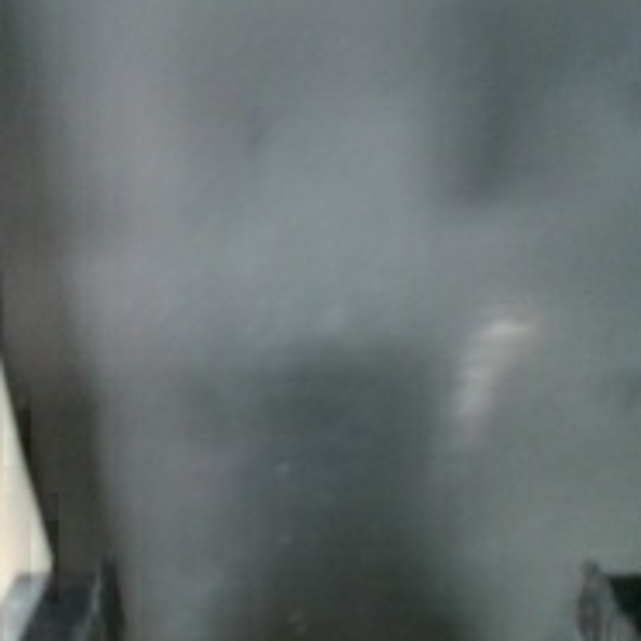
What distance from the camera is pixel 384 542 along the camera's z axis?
0.13 metres

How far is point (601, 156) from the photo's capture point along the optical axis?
0.325 ft

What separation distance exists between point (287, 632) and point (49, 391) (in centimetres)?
6.3

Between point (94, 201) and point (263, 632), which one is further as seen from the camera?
point (263, 632)

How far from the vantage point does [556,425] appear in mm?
119

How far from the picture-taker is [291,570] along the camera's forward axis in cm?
12.7

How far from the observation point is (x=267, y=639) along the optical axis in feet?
0.44

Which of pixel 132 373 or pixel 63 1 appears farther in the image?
pixel 132 373

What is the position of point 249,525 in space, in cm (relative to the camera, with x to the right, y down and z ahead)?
(-1.6, 2.6, 12.2)

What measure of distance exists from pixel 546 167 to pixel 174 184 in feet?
0.22

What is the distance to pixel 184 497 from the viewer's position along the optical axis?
11.8 centimetres

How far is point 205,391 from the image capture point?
0.358ft

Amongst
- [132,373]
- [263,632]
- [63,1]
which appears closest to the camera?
[63,1]

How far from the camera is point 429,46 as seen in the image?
90 millimetres

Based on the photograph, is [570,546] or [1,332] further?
[570,546]

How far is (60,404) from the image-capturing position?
10.8cm

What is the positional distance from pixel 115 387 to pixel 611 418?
0.342 feet

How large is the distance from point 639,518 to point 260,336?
0.09 metres

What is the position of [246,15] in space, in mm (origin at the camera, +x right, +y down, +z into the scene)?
(-12, -27, 87)

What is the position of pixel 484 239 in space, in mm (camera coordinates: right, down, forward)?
(31, -9, 103)

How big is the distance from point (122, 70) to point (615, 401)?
105mm

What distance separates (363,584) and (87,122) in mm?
83

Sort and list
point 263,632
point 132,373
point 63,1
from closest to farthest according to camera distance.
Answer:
point 63,1
point 132,373
point 263,632
